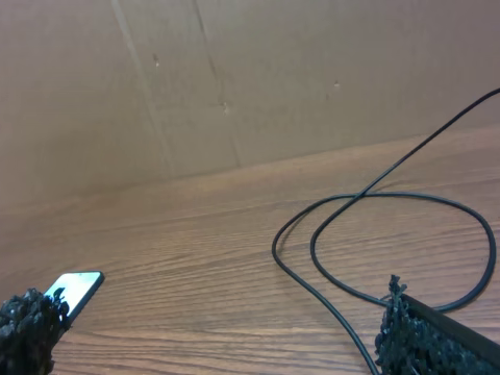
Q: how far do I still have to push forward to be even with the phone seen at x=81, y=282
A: roughly 27.9 centimeters
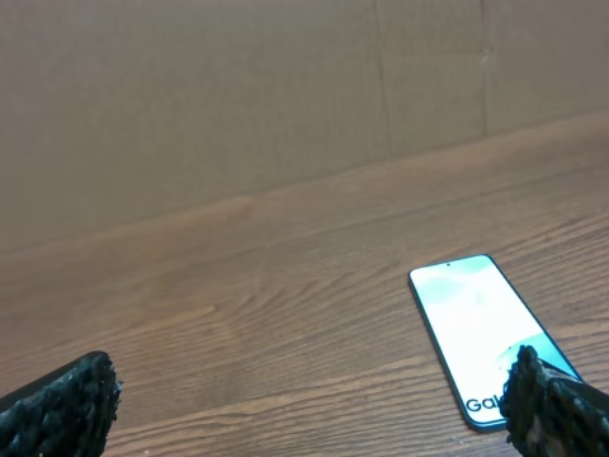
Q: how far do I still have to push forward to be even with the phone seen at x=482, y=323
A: roughly 17.5 centimeters
